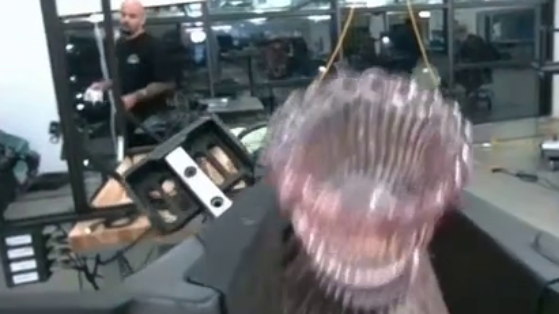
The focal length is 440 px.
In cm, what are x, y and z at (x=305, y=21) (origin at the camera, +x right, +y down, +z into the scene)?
(26.8, -136.8, 432.8)

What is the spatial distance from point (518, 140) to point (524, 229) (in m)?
5.351

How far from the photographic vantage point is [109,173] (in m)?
1.636

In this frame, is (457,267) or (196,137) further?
(196,137)

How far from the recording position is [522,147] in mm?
4501

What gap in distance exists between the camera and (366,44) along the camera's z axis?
4446 millimetres

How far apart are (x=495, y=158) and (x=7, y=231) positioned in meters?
4.134

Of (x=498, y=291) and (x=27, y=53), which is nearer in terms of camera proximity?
(x=498, y=291)

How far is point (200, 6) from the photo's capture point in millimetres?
4231

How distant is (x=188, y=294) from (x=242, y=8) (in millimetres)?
4470

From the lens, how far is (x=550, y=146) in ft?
12.849

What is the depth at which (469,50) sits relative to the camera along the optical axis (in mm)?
4573

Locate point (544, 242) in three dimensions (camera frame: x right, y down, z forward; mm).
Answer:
(44, 14, 70)

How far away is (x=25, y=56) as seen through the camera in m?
3.284

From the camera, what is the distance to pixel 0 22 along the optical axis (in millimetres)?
3245

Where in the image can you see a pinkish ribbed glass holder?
(361, 196)

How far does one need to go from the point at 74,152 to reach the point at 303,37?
3174 mm

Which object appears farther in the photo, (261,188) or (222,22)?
(222,22)
